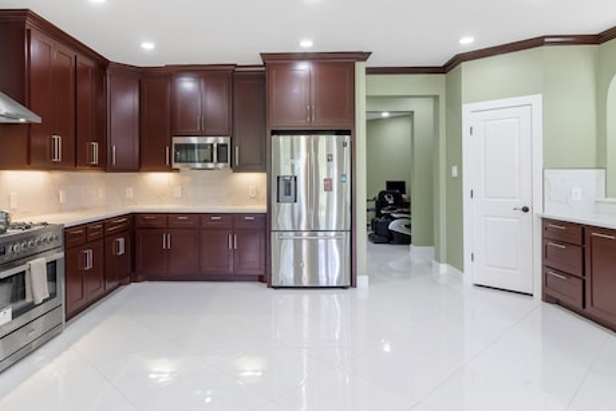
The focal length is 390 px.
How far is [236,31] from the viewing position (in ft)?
11.8

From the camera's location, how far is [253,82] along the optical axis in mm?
4805

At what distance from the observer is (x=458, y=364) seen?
2.76 meters

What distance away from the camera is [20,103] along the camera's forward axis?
3.07m

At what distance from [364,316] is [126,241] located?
111 inches

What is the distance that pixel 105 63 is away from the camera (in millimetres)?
4409

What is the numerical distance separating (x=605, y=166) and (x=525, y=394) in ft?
9.32

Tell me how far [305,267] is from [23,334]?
271 centimetres

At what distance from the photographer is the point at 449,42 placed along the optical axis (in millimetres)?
4126

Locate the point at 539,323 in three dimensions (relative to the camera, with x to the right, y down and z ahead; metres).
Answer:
(1.99, 1.02, 3.60)

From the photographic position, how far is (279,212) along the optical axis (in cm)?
439

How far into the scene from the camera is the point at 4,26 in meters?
3.00

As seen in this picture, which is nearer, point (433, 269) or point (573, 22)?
point (573, 22)

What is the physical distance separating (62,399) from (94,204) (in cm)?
302

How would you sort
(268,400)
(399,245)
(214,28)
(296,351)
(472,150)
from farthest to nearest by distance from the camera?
(399,245), (472,150), (214,28), (296,351), (268,400)

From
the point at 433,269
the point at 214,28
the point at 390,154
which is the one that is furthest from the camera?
the point at 390,154

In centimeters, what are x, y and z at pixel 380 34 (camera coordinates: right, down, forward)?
(71, -170, 382)

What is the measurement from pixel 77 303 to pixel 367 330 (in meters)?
2.59

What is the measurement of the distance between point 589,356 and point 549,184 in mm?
1829

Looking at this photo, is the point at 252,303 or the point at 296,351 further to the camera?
the point at 252,303

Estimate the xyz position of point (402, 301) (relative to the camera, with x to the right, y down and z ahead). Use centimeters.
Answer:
(95, 98, 410)

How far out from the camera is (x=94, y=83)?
4.23 m

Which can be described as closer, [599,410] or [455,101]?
[599,410]
